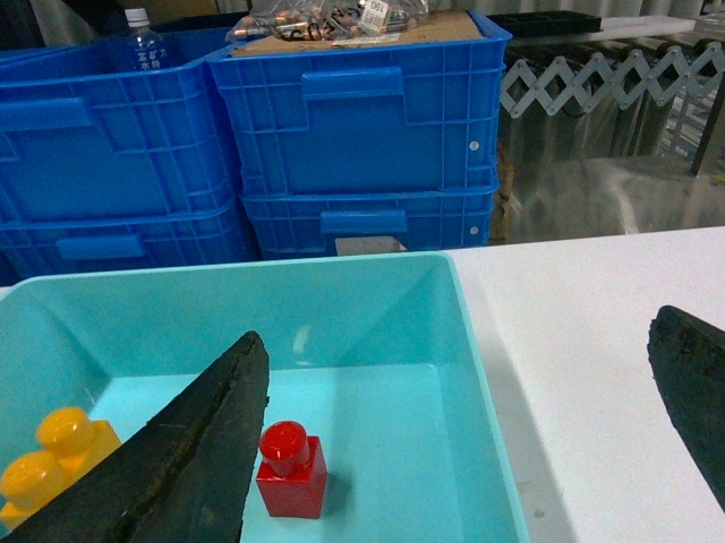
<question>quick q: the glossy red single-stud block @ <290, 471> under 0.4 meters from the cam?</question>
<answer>yep</answer>
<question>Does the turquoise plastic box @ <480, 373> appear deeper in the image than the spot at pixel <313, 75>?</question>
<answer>nope</answer>
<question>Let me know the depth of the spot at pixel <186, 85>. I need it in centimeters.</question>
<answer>Looks like 47 centimeters.</answer>
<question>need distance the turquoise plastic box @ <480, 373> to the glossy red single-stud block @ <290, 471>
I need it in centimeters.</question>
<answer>Somewhere around 13 centimeters.</answer>
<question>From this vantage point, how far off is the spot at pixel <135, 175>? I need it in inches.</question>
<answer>Somewhere near 20 inches.</answer>
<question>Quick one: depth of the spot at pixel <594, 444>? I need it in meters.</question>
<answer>It's about 0.32 meters away.</answer>
